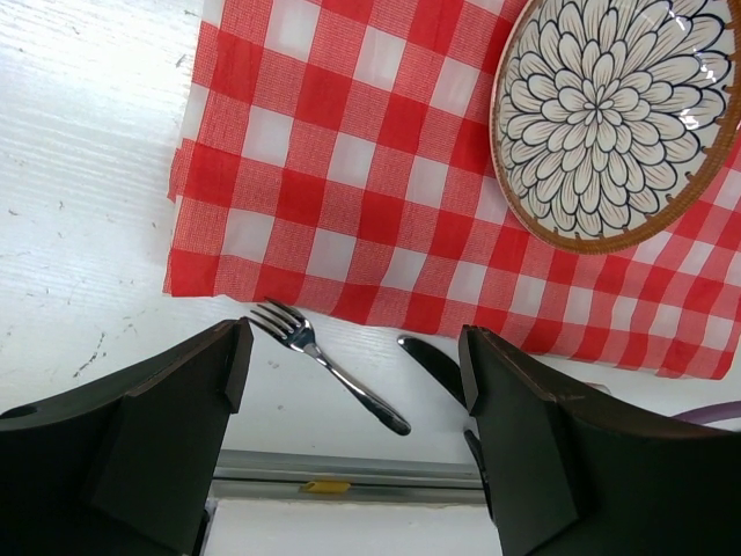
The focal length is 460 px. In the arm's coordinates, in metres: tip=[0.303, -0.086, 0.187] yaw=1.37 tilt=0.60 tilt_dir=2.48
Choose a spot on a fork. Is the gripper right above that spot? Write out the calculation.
Fork: pixel (284, 323)
Spot straight below the gripper: (292, 225)
Error right in the picture ≈ -0.008 m
Error up in the picture ≈ -0.077 m
Picture right, in the arm's axes = (cos(yaw), sin(yaw)) = (cos(1.37), sin(1.37)) = (0.199, 0.980)
Picture up, in the arm's axes = (-sin(yaw), cos(yaw)) = (-0.980, 0.199)
Move = error right × picture right + error up × picture up = -0.008 × (0.199, 0.980) + (-0.077) × (-0.980, 0.199) = (0.074, -0.023) m
Goal = tip + move = (0.303, -0.086) + (0.074, -0.023) = (0.377, -0.109) m
Length of the move = √(0.074² + (-0.023)²) = 0.077 m
Lined up (within 0.02 m)? 0.077 ≥ 0.02, so no
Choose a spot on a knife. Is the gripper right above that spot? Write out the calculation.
Knife: pixel (444, 370)
Spot straight below the gripper: (292, 225)
Error right in the picture ≈ 0.123 m
Error up in the picture ≈ -0.136 m
Picture right, in the arm's axes = (cos(yaw), sin(yaw)) = (cos(1.37), sin(1.37)) = (0.199, 0.980)
Picture up, in the arm's axes = (-sin(yaw), cos(yaw)) = (-0.980, 0.199)
Move = error right × picture right + error up × picture up = 0.123 × (0.199, 0.980) + (-0.136) × (-0.980, 0.199) = (0.158, 0.093) m
Goal = tip + move = (0.303, -0.086) + (0.158, 0.093) = (0.461, 0.007) m
Length of the move = √(0.158² + 0.093²) = 0.183 m
Lined up (within 0.02 m)? 0.183 ≥ 0.02, so no
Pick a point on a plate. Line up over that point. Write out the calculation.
Plate: pixel (616, 109)
Spot straight below the gripper: (292, 225)
Error right in the picture ≈ 0.240 m
Error up in the picture ≈ 0.072 m
Picture right, in the arm's axes = (cos(yaw), sin(yaw)) = (cos(1.37), sin(1.37)) = (0.199, 0.980)
Picture up, in the arm's axes = (-sin(yaw), cos(yaw)) = (-0.980, 0.199)
Move = error right × picture right + error up × picture up = 0.240 × (0.199, 0.980) + 0.072 × (-0.980, 0.199) = (-0.023, 0.250) m
Goal = tip + move = (0.303, -0.086) + (-0.023, 0.250) = (0.280, 0.164) m
Length of the move = √((-0.023)² + 0.250²) = 0.251 m
Lined up already (within 0.02 m)? 0.251 ≥ 0.02, so no
